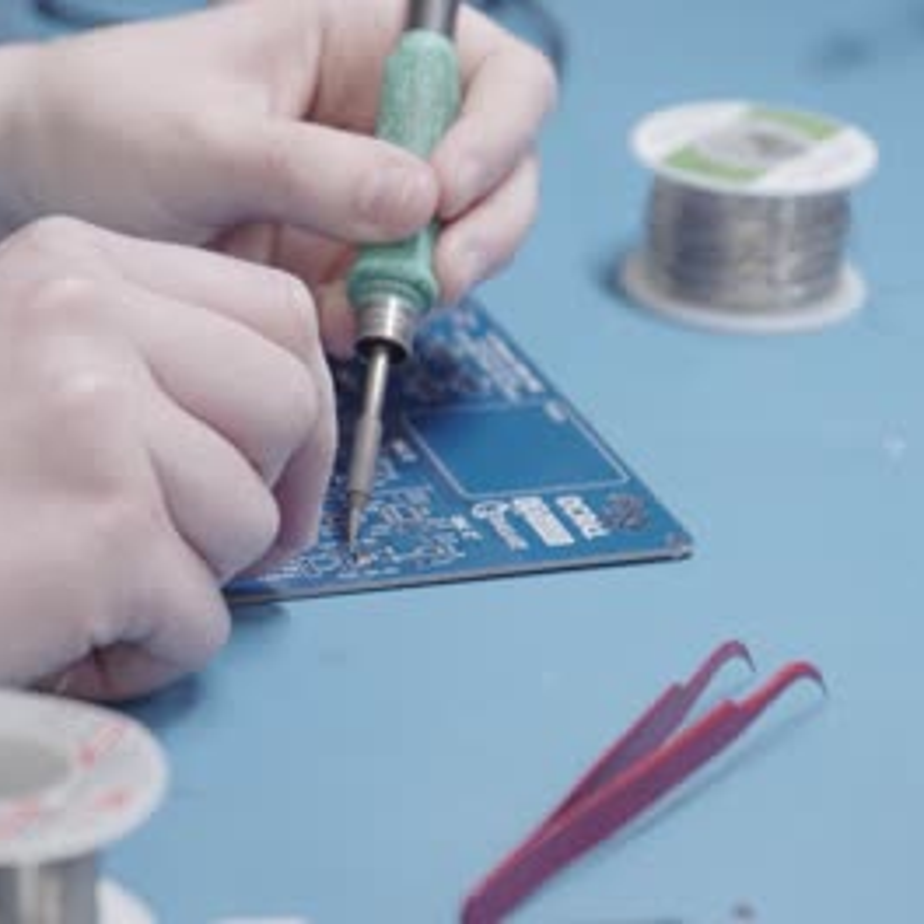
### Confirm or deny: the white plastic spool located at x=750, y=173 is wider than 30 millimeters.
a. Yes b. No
a. Yes

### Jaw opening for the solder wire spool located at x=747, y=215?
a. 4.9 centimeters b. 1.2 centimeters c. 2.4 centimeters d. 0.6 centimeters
a. 4.9 centimeters

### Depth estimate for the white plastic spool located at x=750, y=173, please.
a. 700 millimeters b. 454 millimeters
a. 700 millimeters

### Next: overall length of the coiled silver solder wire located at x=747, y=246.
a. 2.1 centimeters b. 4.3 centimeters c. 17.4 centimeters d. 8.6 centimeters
b. 4.3 centimeters

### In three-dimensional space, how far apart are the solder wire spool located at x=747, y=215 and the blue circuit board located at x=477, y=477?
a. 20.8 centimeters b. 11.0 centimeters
b. 11.0 centimeters

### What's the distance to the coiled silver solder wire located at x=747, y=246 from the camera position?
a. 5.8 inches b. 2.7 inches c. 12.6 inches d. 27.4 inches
d. 27.4 inches

